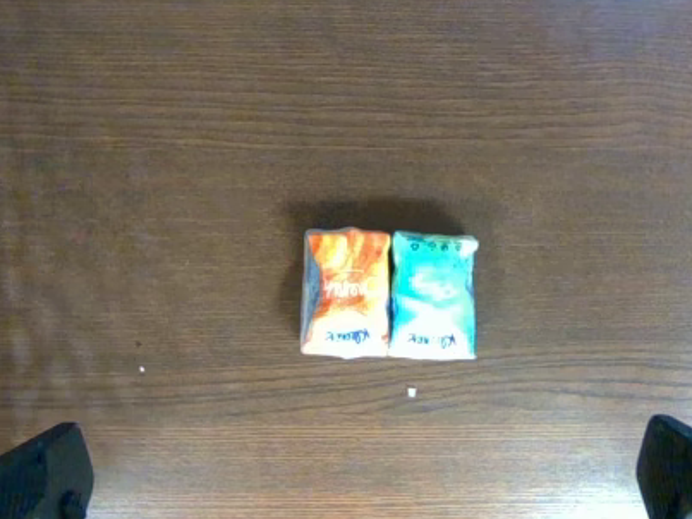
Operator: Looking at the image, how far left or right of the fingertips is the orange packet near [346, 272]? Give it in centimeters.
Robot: Left 1.3 cm
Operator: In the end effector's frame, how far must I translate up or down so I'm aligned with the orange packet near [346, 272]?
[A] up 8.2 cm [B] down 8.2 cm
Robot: B
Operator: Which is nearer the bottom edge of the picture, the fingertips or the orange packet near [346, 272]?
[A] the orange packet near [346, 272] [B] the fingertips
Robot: B
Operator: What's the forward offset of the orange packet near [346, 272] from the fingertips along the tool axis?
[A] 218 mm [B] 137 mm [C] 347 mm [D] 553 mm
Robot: A
